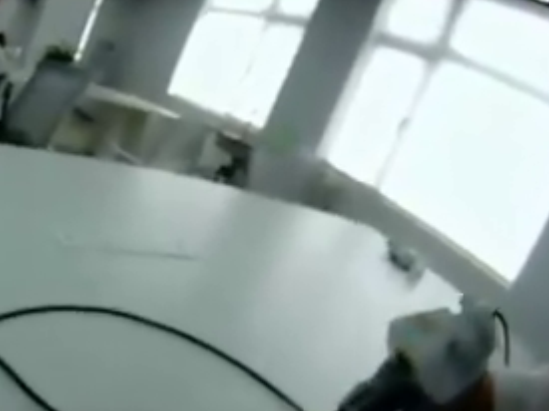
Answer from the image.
1. Does the spot at x=482, y=148 fall at a range of less than 520 centimetres from the camera? Write 1 for yes and 0 for no.
1
2. What margin of depth does the spot at x=384, y=204 have over the spot at x=38, y=132? Give it in centimetres. No need to be exact.
160 centimetres
3. The spot at x=232, y=224 closer than the spot at x=284, y=164? Write 1 for yes and 0 for no.
1
4. Between the spot at x=322, y=58 and the spot at x=240, y=68, which is at greater depth?
The spot at x=240, y=68
5. The spot at x=38, y=132 to the spot at x=240, y=68, how far? Give it in centimetres. No need to be exact.
286 centimetres
6. Next, the distance between the spot at x=482, y=148 and the spot at x=232, y=224. Give it in centimetres. No need to be exact.
199 centimetres
